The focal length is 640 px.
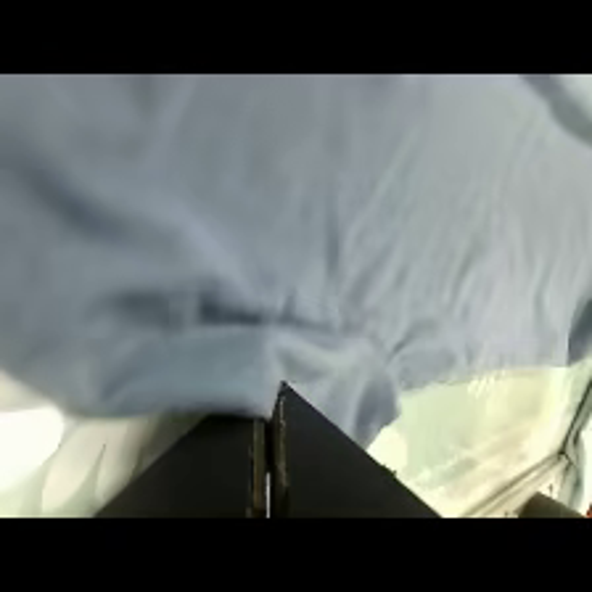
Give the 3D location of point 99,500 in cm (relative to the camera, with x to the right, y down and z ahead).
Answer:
(-5.5, 6.1, 19.9)

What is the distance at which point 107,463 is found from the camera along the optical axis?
7.75 inches

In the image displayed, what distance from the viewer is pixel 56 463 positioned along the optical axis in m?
0.18

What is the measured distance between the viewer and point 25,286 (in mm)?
154

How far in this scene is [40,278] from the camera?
15.7cm

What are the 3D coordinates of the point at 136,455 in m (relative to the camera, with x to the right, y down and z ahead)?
(-0.045, 0.048, 0.205)

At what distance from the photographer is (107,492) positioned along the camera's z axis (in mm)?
201

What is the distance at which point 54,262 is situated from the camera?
15.8 centimetres

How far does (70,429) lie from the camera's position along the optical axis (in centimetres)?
18.2

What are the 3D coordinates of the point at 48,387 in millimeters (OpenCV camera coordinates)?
(-60, 22, 169)

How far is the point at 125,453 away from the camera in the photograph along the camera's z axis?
7.93 inches

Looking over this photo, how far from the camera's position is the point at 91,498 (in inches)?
7.75
